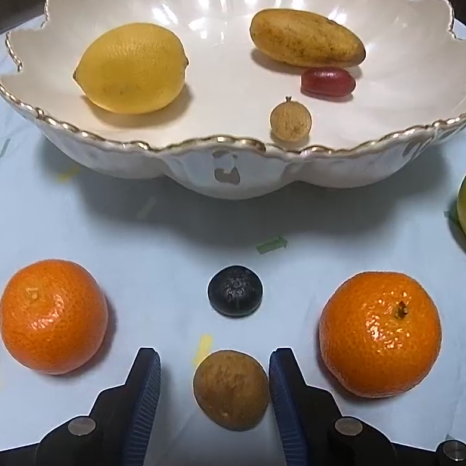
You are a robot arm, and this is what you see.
Does the small brown round fruit at pixel (230, 385) or the blueberry at pixel (236, 286) sit farther from the camera?
the blueberry
How wide should I open the fingers to get around the blueberry at pixel (236, 286), in centimeters? Roughly is fine.
2 cm
what is distance of the white scalloped bowl at pixel (415, 94) to the camera
Answer in centimeters. Roughly is fine.
18 cm
Give me the direct distance from the blueberry at pixel (236, 286) to the white scalloped bowl at pixel (415, 94). Answer in centimeters. Roughly is fine.
17 cm
